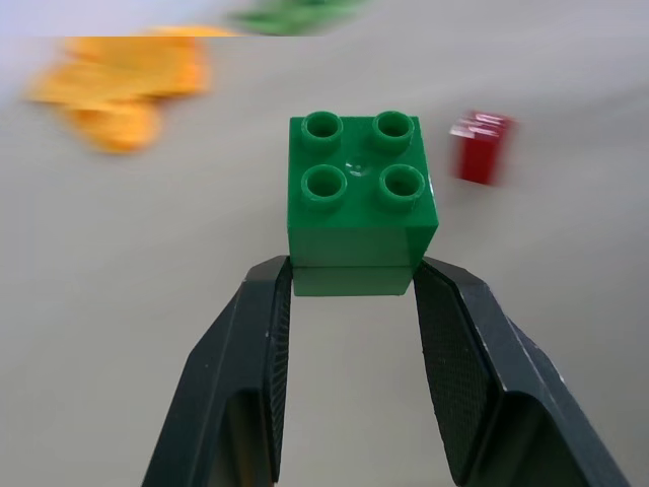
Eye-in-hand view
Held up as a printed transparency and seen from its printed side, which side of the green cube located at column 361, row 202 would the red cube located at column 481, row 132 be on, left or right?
right

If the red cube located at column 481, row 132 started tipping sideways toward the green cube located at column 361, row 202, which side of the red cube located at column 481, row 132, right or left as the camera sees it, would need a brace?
left

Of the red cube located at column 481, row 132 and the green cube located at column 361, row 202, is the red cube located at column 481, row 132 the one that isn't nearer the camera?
yes

